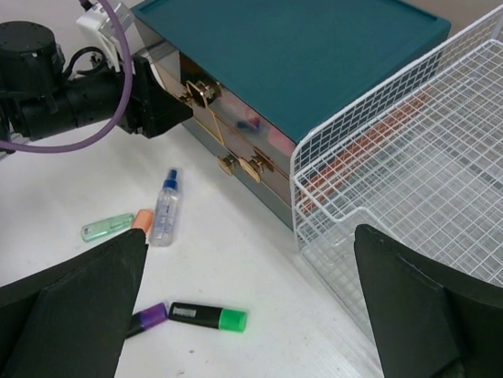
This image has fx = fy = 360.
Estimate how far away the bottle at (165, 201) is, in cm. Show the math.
Real size ≈ 12.9 cm
Edges: (159, 246), (171, 168)
Size in pixels = √((171 − 159)² + (246 − 168)²) = 79 px
Depth = focal length × real size ÷ size in pixels = 360 × 12.9 ÷ 79 = 58.8 cm
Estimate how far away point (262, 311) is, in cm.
47.7
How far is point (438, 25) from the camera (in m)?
0.38
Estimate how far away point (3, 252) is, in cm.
57.3
